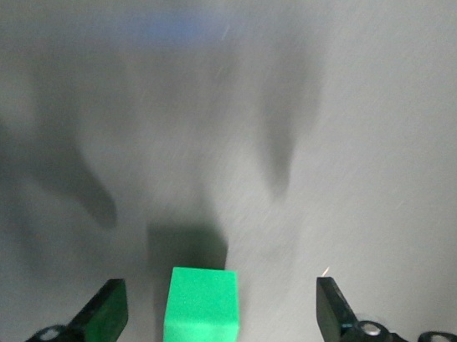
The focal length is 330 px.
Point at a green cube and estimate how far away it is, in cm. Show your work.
Position in the image: (200, 315)
Endpoints: (165, 316), (239, 322)
Size in pixels = √((239 − 165)² + (322 − 316)²) = 74 px
Actual size ≈ 3.5 cm
Depth = focal length × actual size / size in pixels = 330 × 3.5 / 74 = 15.6 cm
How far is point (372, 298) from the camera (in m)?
0.227
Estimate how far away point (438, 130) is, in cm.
16.3
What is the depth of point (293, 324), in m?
0.231
